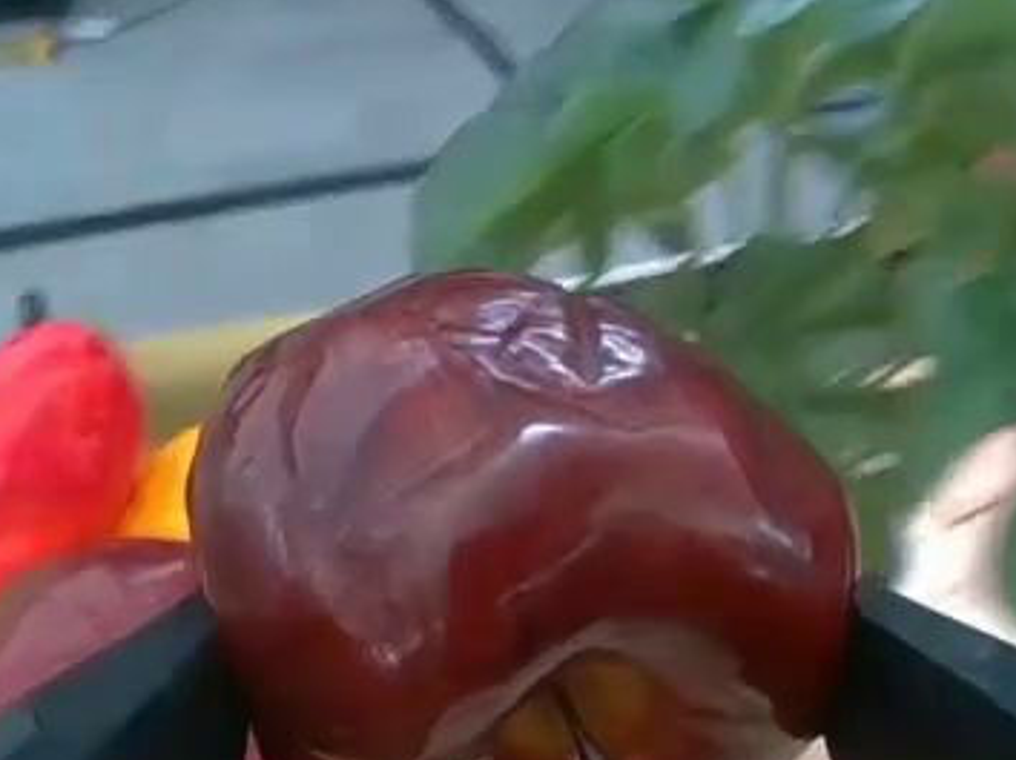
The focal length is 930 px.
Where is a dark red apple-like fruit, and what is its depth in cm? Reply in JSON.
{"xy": [526, 534], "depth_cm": 8.0}
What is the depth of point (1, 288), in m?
1.740
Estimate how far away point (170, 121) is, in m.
2.201
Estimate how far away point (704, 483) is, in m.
0.086
